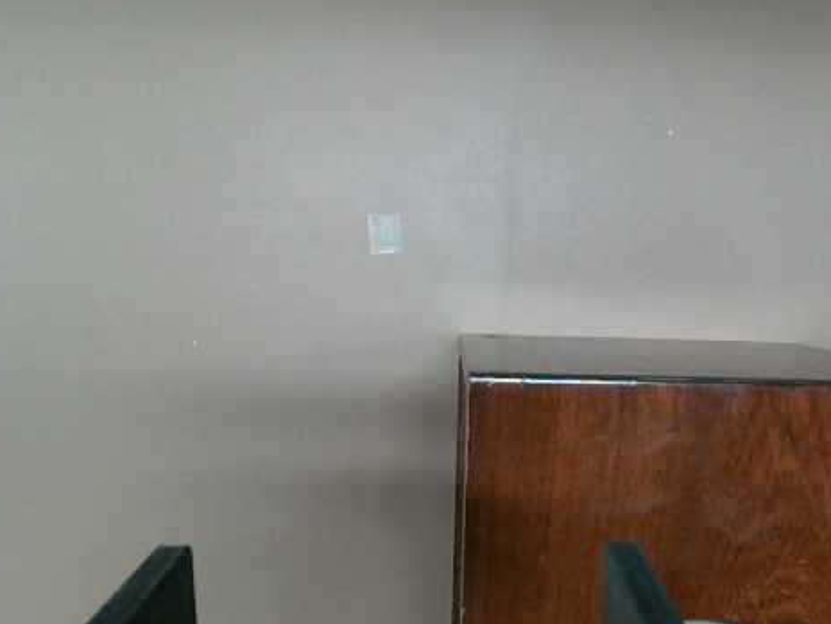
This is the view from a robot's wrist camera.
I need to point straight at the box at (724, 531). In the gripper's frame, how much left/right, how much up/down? right 14.2 cm, down 5.8 cm
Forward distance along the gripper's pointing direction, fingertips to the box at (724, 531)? approximately 15.5 cm
